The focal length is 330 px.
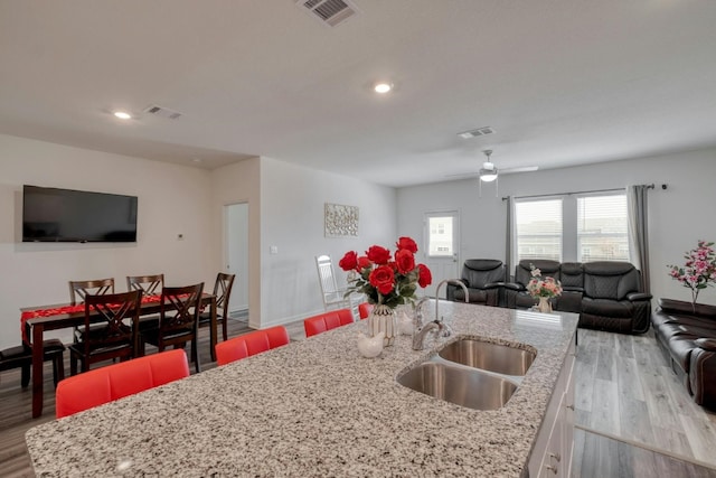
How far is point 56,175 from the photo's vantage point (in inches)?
165

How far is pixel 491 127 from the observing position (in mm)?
3666

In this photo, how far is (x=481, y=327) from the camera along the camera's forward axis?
1.84 m

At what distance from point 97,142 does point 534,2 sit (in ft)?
15.9

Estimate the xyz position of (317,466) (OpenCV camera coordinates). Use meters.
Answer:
(-0.09, 0.50, 0.73)

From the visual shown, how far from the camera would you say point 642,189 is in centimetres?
504

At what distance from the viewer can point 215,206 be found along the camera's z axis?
564cm

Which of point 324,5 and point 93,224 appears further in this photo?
point 93,224

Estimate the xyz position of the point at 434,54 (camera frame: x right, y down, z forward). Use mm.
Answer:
(527, -1271, 2256)

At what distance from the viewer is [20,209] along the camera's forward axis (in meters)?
3.95

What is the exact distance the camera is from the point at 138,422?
2.98 ft

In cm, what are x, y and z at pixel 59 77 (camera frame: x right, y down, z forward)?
(-227, -122, 249)

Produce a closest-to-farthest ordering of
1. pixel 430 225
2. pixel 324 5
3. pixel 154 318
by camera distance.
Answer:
pixel 324 5
pixel 154 318
pixel 430 225

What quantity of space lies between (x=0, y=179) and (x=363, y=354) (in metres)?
4.98

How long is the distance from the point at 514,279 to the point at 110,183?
21.8 ft

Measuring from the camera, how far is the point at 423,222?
7.45 metres

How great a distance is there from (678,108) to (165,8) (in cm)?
441

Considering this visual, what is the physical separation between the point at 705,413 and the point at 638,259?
3.22m

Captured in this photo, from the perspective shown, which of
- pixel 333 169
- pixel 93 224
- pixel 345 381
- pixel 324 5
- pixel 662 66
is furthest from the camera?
pixel 333 169

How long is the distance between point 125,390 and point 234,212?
17.5 ft

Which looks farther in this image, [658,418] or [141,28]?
[658,418]

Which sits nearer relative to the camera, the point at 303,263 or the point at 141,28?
the point at 141,28

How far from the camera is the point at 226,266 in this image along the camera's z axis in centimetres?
551
